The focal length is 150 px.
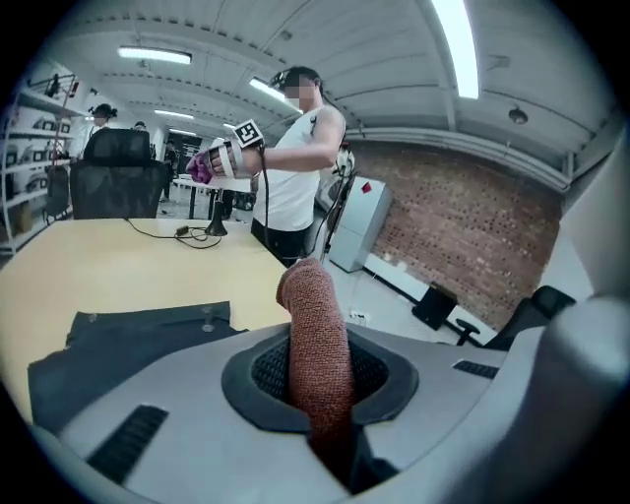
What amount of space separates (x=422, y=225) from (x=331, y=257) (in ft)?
5.256

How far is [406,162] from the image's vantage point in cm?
213.6

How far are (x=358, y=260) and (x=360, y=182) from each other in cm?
126.2

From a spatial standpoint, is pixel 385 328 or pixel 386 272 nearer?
pixel 385 328

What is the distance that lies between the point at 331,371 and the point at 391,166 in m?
3.096

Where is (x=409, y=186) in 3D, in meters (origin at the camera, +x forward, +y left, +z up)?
(2.138, -1.590, 1.072)

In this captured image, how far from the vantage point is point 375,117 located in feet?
6.973

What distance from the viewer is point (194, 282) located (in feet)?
0.946

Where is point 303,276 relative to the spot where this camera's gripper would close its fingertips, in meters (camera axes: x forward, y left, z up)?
(-0.005, 0.016, 0.035)

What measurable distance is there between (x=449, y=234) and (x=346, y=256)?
164.1 centimetres

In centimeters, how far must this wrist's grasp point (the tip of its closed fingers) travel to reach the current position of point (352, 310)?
165.7

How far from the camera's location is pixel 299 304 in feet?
0.295

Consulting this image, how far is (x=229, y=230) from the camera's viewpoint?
2.053 ft

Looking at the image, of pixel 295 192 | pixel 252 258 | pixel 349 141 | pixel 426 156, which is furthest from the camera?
pixel 349 141

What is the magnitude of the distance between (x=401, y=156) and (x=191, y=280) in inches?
124.73

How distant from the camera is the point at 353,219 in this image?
2.255 metres

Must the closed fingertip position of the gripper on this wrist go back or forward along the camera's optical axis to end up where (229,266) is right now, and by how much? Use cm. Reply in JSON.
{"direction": "forward", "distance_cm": 28.5}

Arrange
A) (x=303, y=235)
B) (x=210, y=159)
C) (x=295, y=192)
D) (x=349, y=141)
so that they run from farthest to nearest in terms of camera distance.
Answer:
(x=349, y=141)
(x=303, y=235)
(x=295, y=192)
(x=210, y=159)

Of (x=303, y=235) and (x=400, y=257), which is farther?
(x=400, y=257)

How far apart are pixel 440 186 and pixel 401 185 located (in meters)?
0.651

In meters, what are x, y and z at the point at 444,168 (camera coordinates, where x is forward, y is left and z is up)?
(1.712, -2.017, 1.275)

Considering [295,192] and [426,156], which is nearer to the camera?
[295,192]

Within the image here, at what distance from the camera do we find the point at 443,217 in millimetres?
1802

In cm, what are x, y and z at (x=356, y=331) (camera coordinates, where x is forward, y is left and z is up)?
(8.5, -2.6, -5.1)

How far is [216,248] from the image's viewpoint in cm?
45.6

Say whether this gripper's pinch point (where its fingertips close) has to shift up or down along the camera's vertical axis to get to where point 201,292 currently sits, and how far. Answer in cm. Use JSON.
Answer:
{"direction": "down", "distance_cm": 3.9}

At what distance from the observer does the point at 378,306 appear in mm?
1782
